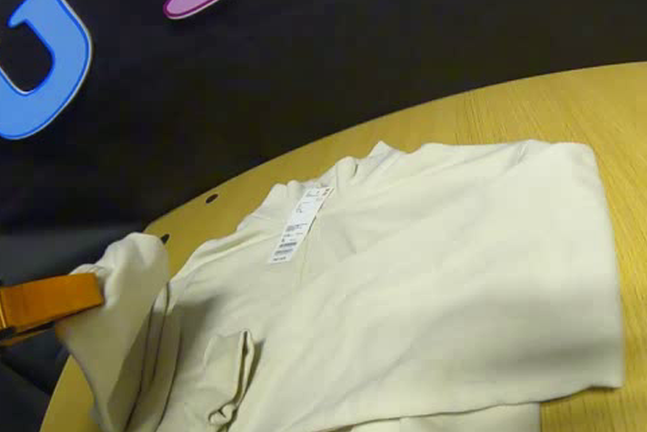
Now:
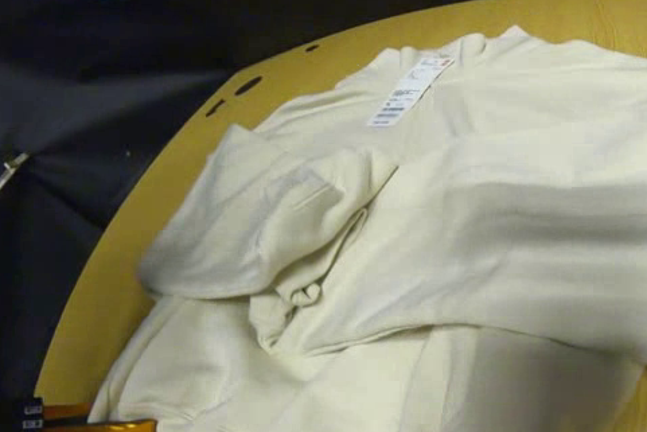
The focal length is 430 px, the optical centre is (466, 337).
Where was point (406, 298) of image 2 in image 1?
[321, 404]
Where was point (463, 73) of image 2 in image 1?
[341, 199]
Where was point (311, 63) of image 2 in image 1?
[213, 214]
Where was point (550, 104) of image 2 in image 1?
[412, 212]
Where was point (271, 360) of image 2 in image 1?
out of view
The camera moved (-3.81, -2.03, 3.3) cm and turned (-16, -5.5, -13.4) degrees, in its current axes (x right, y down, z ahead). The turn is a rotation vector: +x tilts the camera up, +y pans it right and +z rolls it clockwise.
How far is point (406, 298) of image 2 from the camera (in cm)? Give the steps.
Match in image 1: (321, 404)
Lens distortion: too large to triangulate
Depth by eye ≈ 23.0 cm
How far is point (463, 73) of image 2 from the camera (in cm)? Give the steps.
Match in image 1: (341, 199)
Lens distortion: too large to triangulate
Depth by eye ≈ 34.2 cm
